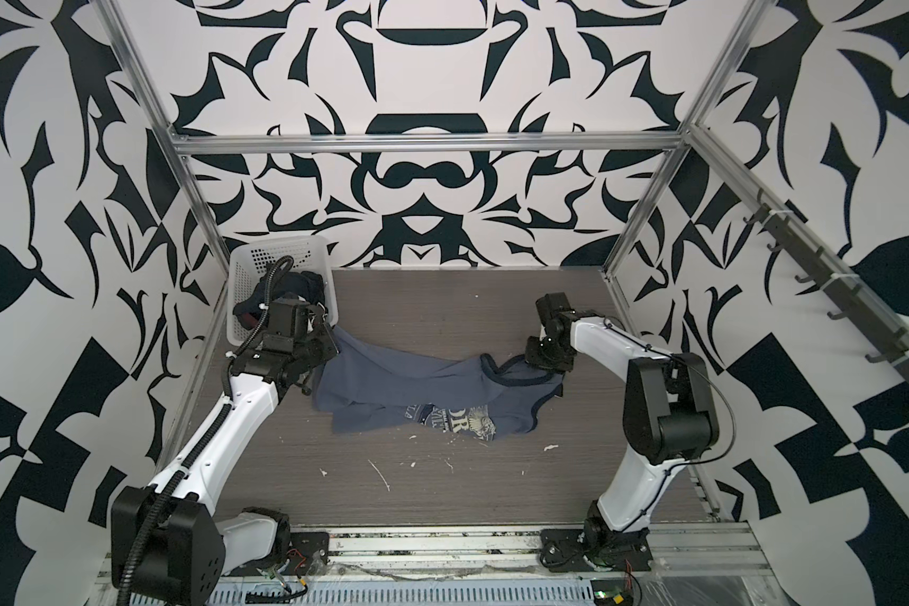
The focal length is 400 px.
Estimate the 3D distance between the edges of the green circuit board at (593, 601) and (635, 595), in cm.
7.7
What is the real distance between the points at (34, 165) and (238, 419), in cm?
51.7
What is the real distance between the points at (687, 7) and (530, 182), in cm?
43.5
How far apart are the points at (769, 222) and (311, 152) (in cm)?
94.7
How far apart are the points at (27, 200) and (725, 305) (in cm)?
127.0
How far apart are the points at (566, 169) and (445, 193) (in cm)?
31.3
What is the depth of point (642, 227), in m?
1.12
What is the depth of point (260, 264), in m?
1.18
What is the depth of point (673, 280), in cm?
99.6
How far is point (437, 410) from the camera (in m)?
0.92
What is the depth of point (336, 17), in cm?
77.3
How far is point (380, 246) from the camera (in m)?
1.22
